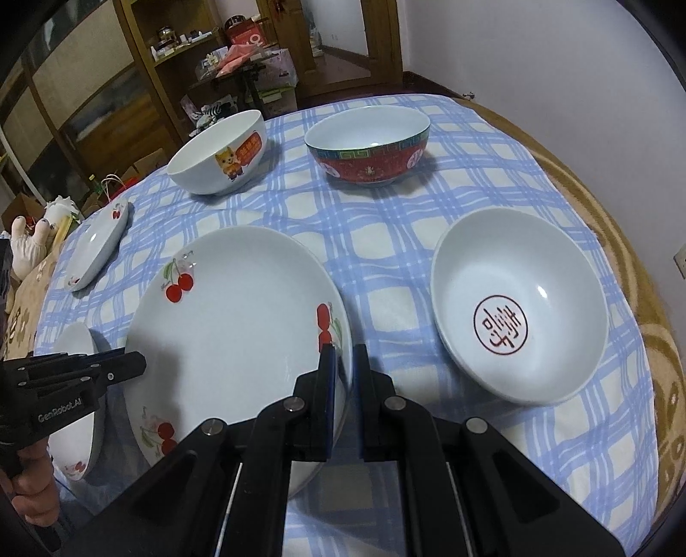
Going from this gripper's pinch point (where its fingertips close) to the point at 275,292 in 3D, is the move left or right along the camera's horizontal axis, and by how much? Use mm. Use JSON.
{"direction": "left", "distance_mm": 45}

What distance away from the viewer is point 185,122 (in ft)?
3.316

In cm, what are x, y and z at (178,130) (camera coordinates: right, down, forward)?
(-83.6, -78.7, 98.6)

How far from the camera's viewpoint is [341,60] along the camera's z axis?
1410mm

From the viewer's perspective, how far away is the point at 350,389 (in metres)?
0.114

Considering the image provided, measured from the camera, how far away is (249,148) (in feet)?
0.796

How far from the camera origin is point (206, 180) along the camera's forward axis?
0.240 m

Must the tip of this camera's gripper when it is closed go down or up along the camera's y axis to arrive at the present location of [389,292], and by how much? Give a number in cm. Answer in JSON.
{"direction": "up", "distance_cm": 3.1}

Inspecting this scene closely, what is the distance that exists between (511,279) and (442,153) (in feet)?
0.539

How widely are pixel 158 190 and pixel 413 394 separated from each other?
1.425ft

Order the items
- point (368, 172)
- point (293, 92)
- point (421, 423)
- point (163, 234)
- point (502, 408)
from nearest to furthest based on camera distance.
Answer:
1. point (421, 423)
2. point (502, 408)
3. point (368, 172)
4. point (163, 234)
5. point (293, 92)

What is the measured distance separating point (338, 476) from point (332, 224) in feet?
0.581

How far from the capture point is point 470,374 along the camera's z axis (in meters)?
0.100

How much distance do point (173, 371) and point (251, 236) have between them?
0.122m

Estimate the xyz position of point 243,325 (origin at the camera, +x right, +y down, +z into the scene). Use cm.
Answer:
(-6.9, 2.9, 17.3)

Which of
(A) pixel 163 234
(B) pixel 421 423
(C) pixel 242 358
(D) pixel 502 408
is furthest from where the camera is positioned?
(A) pixel 163 234

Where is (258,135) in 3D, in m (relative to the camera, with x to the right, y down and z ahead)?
(-0.091, -0.162, 0.246)

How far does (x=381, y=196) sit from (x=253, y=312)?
141mm

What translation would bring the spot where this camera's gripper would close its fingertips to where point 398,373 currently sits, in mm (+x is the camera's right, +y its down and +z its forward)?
(30, 13, 10)

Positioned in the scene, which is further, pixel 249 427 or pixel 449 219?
pixel 449 219

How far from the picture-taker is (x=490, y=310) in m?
0.149

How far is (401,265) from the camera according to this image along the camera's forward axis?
0.180 metres

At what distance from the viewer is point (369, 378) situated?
9.6 cm

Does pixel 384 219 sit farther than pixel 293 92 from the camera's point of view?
No

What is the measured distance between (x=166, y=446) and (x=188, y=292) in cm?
12.3

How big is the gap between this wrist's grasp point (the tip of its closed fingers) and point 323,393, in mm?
43

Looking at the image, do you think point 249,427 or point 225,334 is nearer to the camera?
point 249,427
